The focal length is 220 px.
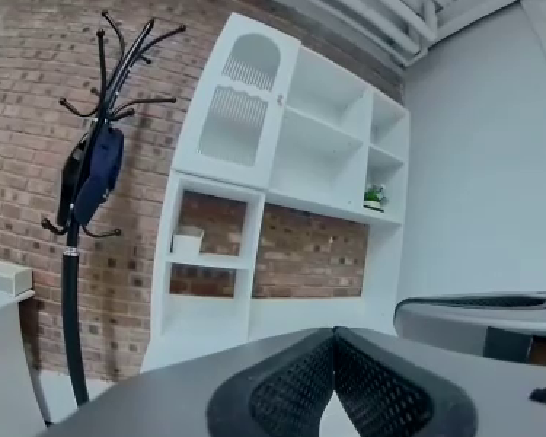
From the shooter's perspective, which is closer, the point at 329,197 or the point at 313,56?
the point at 313,56

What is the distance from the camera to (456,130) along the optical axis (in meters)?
0.99

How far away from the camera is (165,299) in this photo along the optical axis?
0.74m

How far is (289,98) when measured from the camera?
3.443 feet

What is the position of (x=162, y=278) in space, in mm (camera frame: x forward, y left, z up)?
(637, 328, -172)

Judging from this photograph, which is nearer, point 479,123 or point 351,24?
point 479,123

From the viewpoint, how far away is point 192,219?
3.164 feet

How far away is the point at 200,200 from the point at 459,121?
151.8 centimetres

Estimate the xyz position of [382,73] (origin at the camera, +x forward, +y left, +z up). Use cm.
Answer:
(139.8, -79.0, 115.3)

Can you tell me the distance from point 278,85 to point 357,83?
0.45 meters

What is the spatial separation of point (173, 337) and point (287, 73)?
3.264 ft

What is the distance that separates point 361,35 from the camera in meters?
1.24

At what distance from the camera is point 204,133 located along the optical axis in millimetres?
689

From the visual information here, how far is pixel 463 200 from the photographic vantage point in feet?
3.01

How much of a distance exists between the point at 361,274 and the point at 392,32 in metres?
1.62

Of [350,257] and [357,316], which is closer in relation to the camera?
[357,316]

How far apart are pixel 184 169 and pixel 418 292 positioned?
1346 millimetres

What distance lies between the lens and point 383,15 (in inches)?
41.39

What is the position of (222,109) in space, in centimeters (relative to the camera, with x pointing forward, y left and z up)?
(70.2, 17.8, 35.1)

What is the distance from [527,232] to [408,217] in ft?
2.42

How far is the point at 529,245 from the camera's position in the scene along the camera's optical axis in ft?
1.86
